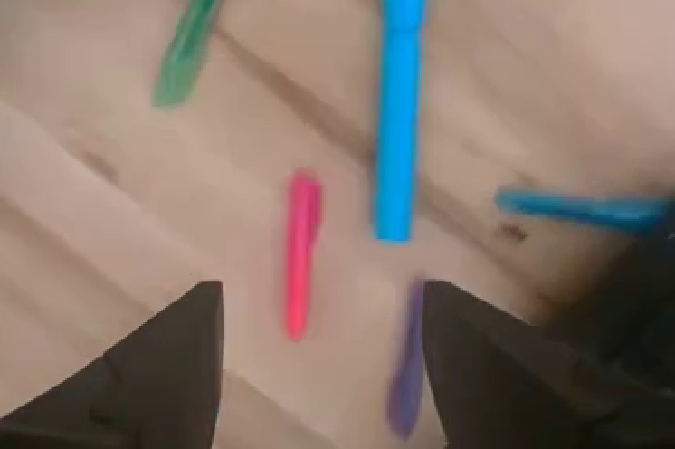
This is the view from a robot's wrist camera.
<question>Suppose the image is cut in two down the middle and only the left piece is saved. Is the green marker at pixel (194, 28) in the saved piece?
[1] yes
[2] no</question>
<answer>[1] yes</answer>
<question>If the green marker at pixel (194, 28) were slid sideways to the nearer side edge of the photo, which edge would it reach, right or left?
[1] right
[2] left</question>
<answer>[2] left</answer>
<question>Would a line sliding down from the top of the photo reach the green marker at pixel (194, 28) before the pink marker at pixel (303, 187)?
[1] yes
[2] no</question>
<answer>[1] yes</answer>
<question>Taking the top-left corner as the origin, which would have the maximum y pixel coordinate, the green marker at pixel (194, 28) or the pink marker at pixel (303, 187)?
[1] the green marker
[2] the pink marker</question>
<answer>[2] the pink marker</answer>
